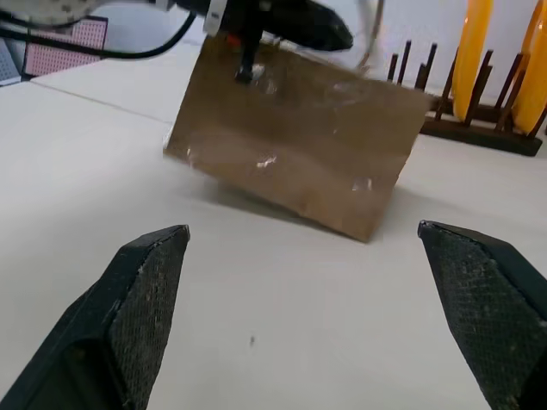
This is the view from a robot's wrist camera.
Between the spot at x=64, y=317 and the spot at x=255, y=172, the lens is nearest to the spot at x=64, y=317.
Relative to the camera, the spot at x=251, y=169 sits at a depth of 284 millimeters.
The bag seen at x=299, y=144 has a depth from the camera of 279 millimeters.
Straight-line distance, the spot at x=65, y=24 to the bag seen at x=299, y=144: 187 millimeters.
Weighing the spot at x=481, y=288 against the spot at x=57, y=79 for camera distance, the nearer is the spot at x=481, y=288.
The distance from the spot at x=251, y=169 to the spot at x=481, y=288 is 225 millimeters.
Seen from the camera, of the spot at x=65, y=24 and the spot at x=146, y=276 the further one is the spot at x=65, y=24.
